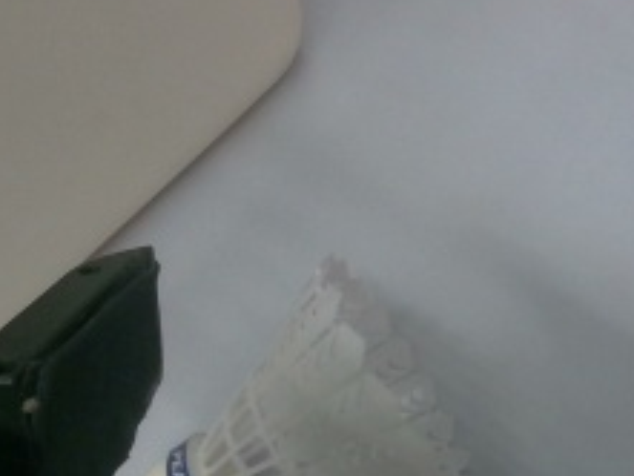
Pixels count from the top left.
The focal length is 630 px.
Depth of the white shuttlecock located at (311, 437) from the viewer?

approximately 5.1 in

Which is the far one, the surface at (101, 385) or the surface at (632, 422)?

the surface at (632, 422)

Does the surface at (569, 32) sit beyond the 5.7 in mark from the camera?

yes

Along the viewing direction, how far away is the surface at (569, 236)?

approximately 7.6 in

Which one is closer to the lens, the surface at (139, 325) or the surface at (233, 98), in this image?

the surface at (139, 325)

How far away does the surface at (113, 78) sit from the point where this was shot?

approximately 7.1 in

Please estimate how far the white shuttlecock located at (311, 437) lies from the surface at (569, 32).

approximately 7.7 in

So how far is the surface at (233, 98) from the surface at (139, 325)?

approximately 6.0 in

